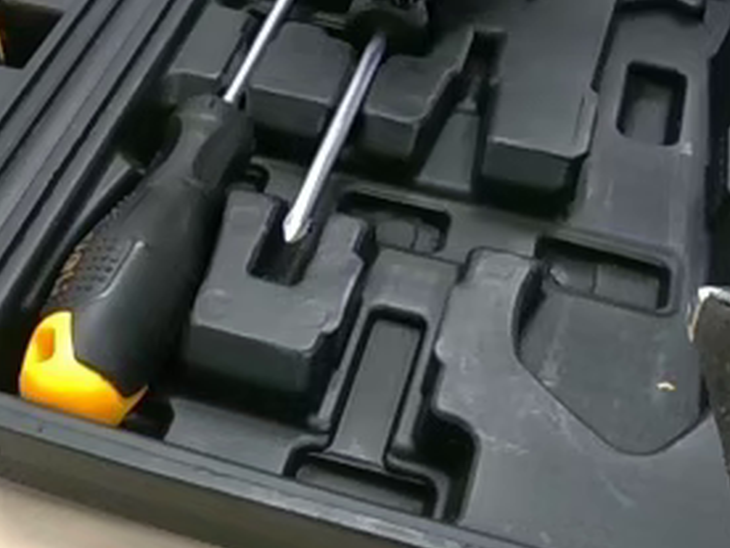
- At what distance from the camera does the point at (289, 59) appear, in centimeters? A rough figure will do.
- Approx. 25 cm.
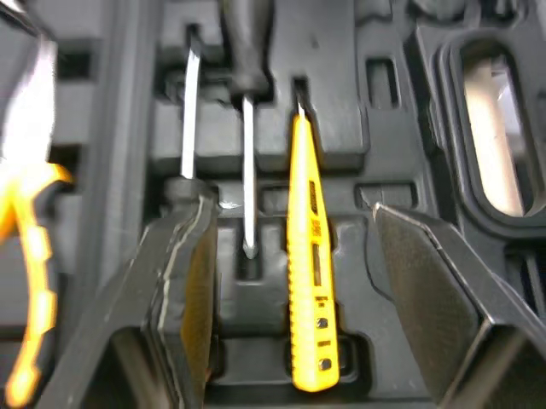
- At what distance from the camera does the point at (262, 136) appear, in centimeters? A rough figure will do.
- Approx. 15 cm.
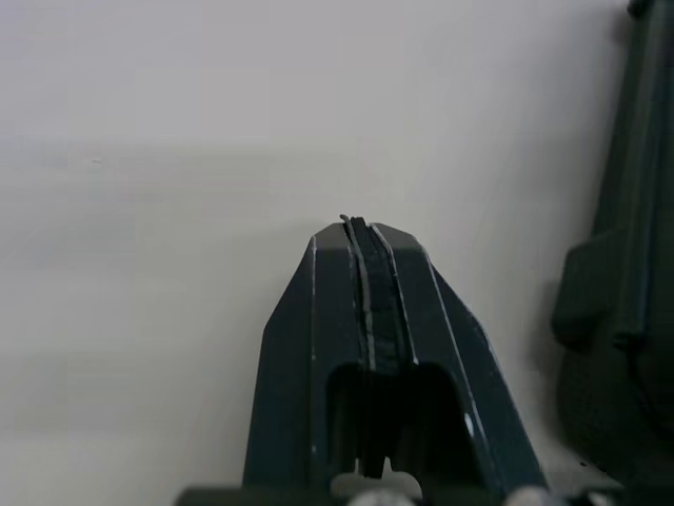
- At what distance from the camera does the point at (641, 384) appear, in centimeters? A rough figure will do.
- Approx. 7 cm.
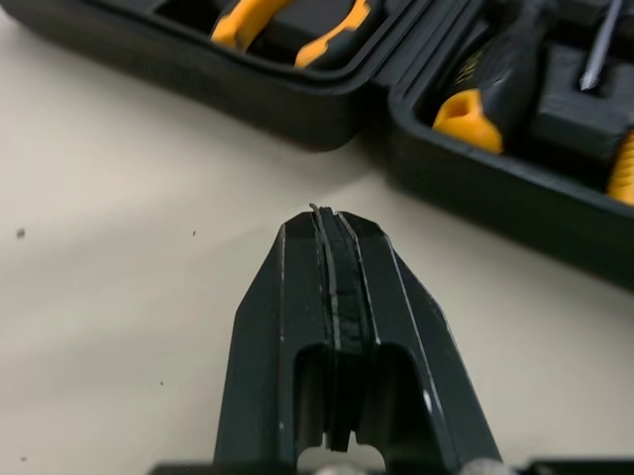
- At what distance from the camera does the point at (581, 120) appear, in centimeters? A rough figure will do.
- Approx. 11 cm.
